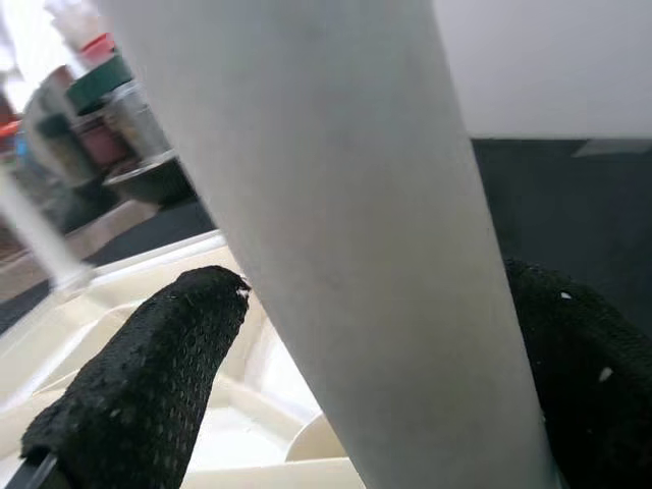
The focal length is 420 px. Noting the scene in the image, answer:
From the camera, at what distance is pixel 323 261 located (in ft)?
0.180

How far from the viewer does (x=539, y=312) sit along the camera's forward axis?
0.241 ft

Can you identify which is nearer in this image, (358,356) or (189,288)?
(358,356)

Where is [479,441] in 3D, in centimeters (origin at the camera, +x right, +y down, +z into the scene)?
(2.3, 3.0, 6.3)

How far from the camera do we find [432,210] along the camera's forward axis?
0.178ft

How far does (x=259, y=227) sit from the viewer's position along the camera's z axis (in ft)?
0.184

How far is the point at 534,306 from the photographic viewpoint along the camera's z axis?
7.5 cm

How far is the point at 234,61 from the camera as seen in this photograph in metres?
0.053

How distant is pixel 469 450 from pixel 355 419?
18mm

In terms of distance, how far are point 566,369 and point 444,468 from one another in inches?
0.99

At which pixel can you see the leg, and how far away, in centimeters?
(336, 225), 5.3 centimeters

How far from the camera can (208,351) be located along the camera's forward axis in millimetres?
82

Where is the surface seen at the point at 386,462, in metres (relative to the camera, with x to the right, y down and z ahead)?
(0.010, 0.035, 0.067)

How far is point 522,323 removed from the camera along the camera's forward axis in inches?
3.09

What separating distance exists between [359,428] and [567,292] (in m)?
0.043

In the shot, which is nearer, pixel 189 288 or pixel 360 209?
pixel 360 209

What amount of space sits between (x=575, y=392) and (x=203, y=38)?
2.94 inches
